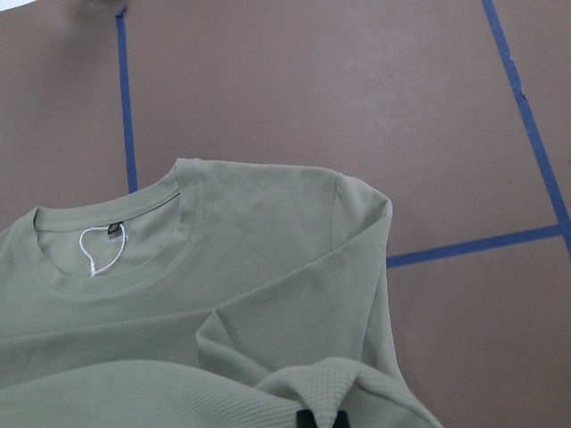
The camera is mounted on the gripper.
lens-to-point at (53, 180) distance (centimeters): 44.9
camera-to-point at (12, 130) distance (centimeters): 47.3
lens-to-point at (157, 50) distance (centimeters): 47.0
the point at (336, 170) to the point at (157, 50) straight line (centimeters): 25.2
